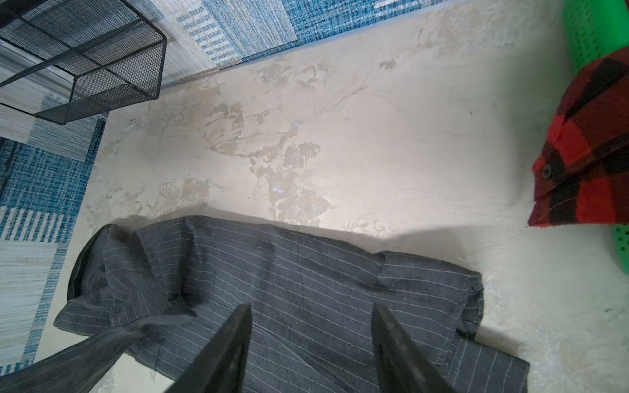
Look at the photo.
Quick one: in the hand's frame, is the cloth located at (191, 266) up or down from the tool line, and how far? down 15.0 centimetres
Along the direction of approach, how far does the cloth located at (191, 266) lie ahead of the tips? 18.8 centimetres
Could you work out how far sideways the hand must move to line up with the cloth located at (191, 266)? left 17.5 centimetres
